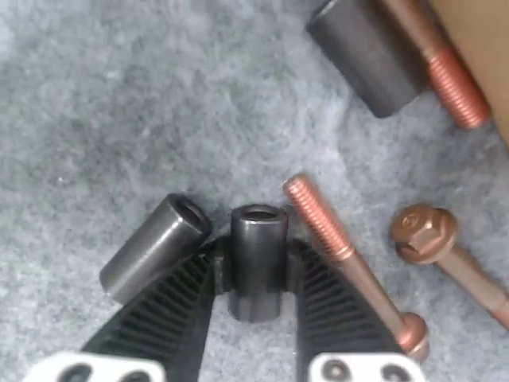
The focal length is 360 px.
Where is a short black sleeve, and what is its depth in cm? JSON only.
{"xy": [258, 243], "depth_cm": 10.8}
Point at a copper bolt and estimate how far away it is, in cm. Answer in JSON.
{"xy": [350, 263], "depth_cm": 12.1}
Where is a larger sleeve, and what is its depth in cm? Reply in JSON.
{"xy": [366, 52], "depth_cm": 9.6}
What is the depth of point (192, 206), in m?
0.117
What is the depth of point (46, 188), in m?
0.117
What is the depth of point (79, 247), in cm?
12.2
